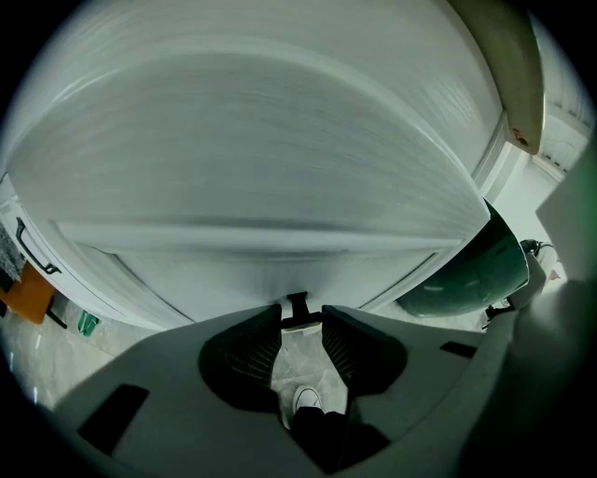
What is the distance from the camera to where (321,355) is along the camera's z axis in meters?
0.451

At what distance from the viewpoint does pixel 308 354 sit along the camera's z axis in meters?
0.447

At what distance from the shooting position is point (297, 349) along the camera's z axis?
44.9 centimetres

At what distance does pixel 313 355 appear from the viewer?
1.472ft

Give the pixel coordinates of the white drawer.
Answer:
[252,168]

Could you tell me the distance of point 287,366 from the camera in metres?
0.403
